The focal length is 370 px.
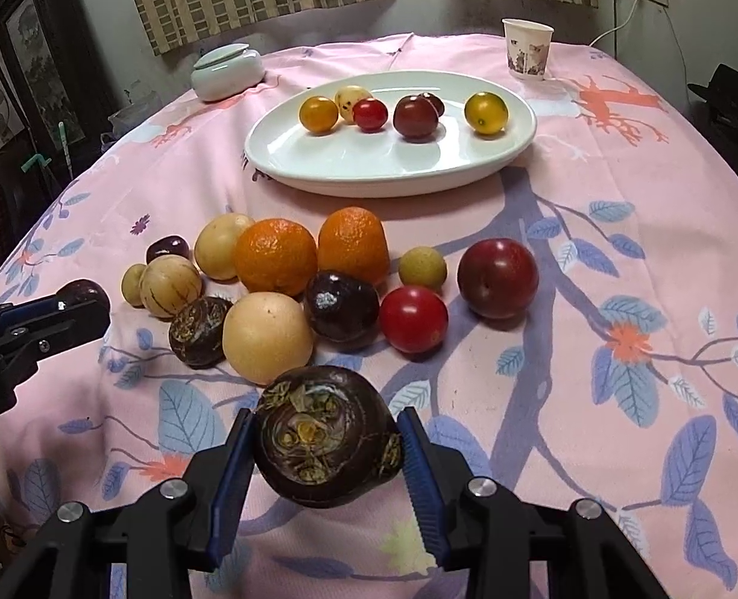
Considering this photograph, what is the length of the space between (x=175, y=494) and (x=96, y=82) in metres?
1.915

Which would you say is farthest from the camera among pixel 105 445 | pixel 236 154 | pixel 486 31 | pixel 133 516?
pixel 486 31

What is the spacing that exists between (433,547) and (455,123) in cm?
34.1

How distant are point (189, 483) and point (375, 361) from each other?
11.2 centimetres

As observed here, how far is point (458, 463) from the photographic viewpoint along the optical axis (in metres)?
0.086

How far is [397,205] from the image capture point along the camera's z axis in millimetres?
251

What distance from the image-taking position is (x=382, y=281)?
19.1 cm

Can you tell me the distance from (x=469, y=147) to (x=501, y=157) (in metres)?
0.074

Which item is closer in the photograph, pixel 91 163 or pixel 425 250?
pixel 425 250

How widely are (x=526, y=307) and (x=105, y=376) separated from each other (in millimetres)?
245

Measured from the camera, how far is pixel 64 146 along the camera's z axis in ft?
3.958

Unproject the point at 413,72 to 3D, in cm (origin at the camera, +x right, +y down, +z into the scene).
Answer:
(5.7, -26.2, 36.9)

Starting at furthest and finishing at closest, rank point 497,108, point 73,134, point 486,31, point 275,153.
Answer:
point 73,134 → point 486,31 → point 275,153 → point 497,108

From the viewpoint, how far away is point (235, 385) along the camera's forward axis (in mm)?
173

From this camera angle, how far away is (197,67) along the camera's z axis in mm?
516

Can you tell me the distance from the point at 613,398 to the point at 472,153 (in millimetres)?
215

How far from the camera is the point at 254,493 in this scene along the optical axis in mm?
132

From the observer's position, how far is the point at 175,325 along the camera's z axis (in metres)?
0.182

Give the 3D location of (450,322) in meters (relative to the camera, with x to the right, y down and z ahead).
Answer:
(0.041, 0.011, 0.183)

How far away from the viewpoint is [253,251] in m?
0.189

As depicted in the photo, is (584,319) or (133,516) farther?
(584,319)

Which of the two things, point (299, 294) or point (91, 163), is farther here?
point (91, 163)

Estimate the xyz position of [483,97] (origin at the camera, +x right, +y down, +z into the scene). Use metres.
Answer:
(0.102, -0.174, 0.277)
